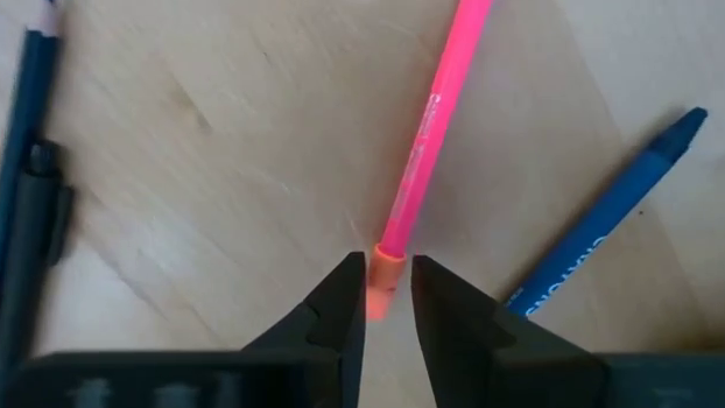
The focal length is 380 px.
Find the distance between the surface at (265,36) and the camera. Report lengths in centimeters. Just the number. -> 10.0
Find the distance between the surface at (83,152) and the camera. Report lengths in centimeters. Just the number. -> 11.7
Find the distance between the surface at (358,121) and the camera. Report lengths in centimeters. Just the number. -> 10.5
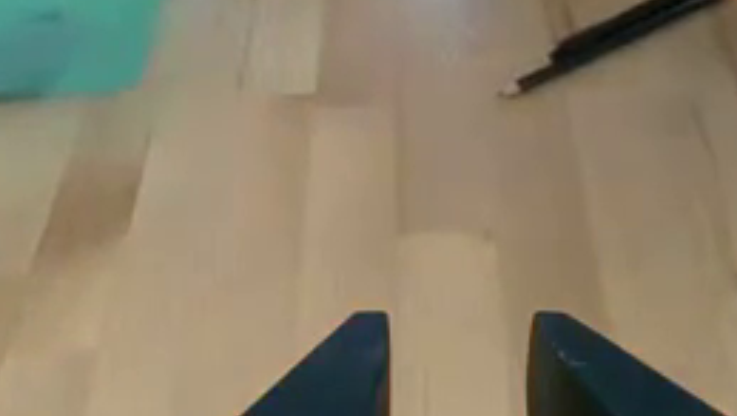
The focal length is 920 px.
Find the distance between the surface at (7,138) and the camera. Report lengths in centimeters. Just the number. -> 54.9
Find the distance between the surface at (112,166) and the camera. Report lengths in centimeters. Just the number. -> 52.2
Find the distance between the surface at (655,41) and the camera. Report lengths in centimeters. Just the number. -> 54.1
